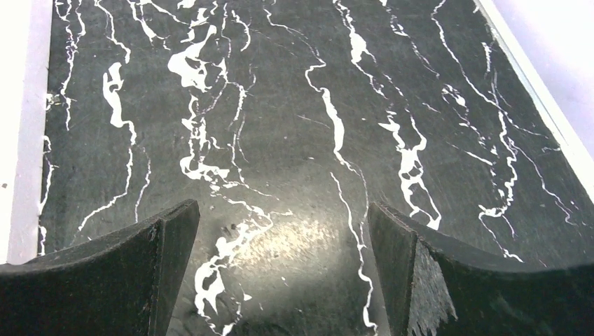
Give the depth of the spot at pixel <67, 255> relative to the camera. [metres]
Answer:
0.079 metres
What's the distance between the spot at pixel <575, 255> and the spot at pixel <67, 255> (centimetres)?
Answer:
25.5 centimetres
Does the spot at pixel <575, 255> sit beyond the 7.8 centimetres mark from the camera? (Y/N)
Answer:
Y
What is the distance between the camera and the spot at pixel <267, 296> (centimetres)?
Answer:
16.8 centimetres
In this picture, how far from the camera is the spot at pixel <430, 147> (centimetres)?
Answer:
20.4 centimetres
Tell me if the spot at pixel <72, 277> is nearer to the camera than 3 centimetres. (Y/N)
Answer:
N
